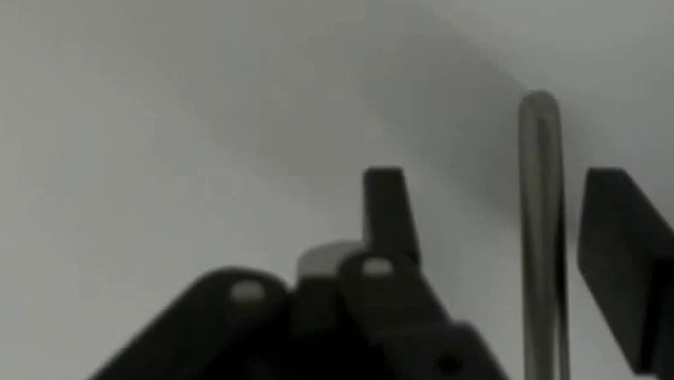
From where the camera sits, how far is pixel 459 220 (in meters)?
0.183

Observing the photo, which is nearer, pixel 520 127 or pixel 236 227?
pixel 520 127

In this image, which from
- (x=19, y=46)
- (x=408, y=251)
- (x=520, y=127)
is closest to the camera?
(x=408, y=251)

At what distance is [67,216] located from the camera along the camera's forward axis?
20.5 centimetres

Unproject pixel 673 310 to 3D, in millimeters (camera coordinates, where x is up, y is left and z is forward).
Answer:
(-17, -48, 127)

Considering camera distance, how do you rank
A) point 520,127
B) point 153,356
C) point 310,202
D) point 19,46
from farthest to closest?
point 19,46 > point 310,202 > point 520,127 > point 153,356

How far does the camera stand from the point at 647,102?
17.8cm

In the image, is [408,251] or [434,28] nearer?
[408,251]

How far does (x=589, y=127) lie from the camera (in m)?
0.180

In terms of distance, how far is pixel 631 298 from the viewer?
5.66 inches

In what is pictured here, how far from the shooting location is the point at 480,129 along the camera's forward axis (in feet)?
0.606

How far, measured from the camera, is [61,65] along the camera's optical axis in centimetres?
21.0

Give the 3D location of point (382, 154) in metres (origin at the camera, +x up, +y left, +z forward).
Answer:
(0.008, -0.010, 0.189)

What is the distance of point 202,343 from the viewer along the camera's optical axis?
0.109 m

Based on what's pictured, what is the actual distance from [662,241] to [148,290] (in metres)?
0.112

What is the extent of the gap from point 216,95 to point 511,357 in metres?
0.086

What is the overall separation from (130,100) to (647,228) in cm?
12.0

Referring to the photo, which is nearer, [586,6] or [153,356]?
[153,356]

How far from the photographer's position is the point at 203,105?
0.200 metres

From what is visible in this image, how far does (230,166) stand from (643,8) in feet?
0.311

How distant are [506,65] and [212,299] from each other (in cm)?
9.5

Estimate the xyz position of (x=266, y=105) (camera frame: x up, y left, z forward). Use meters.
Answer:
(0.019, 0.016, 0.197)
